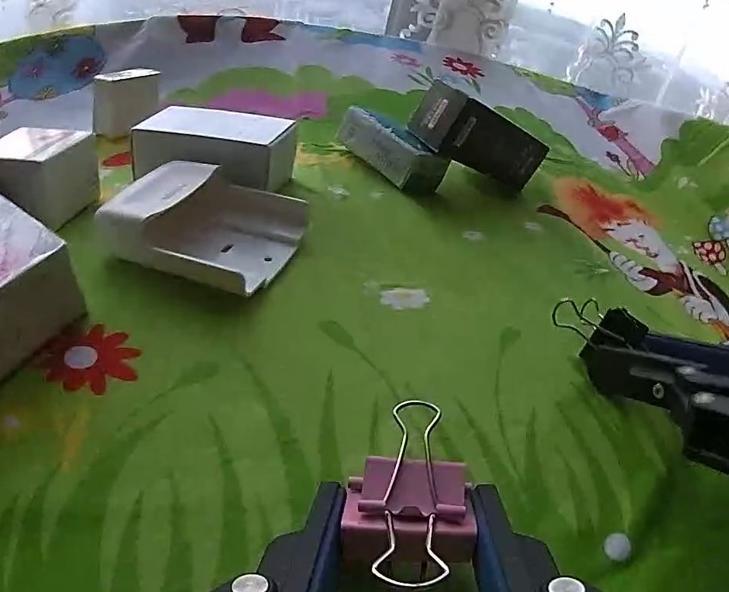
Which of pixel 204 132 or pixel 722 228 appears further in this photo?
pixel 722 228

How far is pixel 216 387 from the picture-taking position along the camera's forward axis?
0.149m

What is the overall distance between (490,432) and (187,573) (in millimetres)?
105

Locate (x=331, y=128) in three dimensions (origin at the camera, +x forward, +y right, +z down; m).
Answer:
(0.341, -0.025, -0.125)

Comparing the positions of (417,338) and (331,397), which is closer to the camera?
(331,397)

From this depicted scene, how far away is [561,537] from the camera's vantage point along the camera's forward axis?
0.123 meters

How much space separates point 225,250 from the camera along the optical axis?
20.3 cm

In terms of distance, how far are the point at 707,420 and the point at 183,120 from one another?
26.5 centimetres

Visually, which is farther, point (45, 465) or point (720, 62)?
point (720, 62)

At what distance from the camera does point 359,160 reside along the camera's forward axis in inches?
12.01

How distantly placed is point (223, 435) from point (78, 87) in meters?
0.385

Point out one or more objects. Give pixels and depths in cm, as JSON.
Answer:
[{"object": "counter", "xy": [227, 394], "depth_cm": 14.8}, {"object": "open white tray", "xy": [204, 228], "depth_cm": 20.6}, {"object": "pink binder clip", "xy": [408, 511], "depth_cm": 10.2}]

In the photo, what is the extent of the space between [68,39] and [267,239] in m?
0.366

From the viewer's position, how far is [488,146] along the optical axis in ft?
0.892

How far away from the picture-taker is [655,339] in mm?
173

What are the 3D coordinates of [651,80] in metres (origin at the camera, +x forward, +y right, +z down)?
(0.513, 0.370, -0.307)

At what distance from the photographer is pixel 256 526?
11.5cm

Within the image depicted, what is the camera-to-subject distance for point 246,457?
0.131 meters
